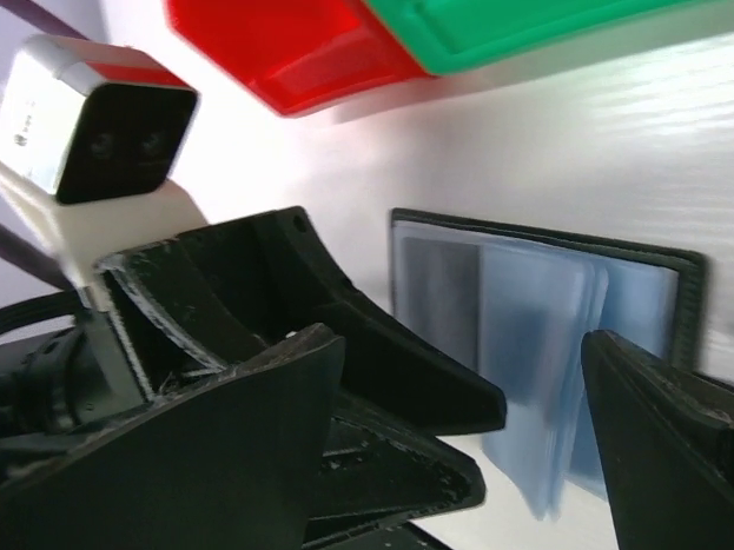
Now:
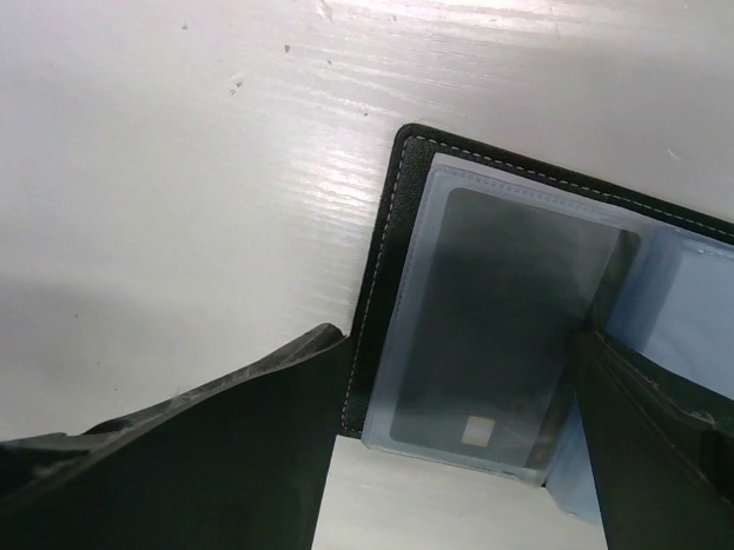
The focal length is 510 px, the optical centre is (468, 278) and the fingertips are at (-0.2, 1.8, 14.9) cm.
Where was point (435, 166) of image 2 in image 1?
[396, 227]
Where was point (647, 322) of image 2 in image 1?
[482, 301]
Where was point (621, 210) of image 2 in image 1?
[474, 233]
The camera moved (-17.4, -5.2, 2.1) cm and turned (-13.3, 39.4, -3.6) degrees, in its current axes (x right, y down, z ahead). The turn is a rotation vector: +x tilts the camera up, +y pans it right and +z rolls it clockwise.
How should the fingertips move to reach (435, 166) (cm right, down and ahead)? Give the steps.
Match in image 1: (396, 227)
Lens distortion: small
Corrected for the turn = (396, 227) rotated by (13.3, -39.4, 3.6) degrees = (-104, 17)
Shift in x = -104 - 435 = -539 px
Pixels from centre = -104 - 468 = -572 px
Depth = (focal length * move right - pixels from centre * move ahead) / shift = (510 * (-17.4) - (-572) * 2.1) / (-539) = (-8874 - (-1201.2)) / (-539) = -7672.8 / (-539) = 14.2 cm
Right of the camera = (x - centre x) * depth / focal length = (435 - 468) * 14.2 / 510 = -0.9 cm
Down from the camera = (y - centre y) * depth / focal length = (166 - 278) * 14.2 / 510 = -3.1 cm
Offset = (right, down, depth) - fingertips = (-0.9, -3.1, 14.2) - (-0.2, 1.8, 14.9) = (-0.7, -4.9, -0.7) cm
If I closed now, would that point be between the fingertips? no
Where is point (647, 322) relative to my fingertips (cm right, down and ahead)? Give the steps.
Match in image 1: (482, 301)
Lens distortion: small
Corrected for the turn = (482, 301) rotated by (13.3, -39.4, 3.6) degrees = (69, 153)
Shift in x = 69 - 647 = -578 px
Pixels from centre = 69 - 468 = -399 px
Depth = (focal length * move right - pixels from centre * move ahead) / shift = (510 * (-17.4) - (-399) * 2.1) / (-578) = (-8874 - (-837.9)) / (-578) = -8036.1 / (-578) = 13.9 cm
Right of the camera = (x - centre x) * depth / focal length = (647 - 468) * 13.9 / 510 = 4.9 cm
Down from the camera = (y - centre y) * depth / focal length = (322 - 278) * 13.9 / 510 = 1.2 cm
Offset = (right, down, depth) - fingertips = (4.9, 1.2, 13.9) - (-0.2, 1.8, 14.9) = (5.1, -0.6, -1.0) cm
If I closed now, would that point be between the fingertips? no
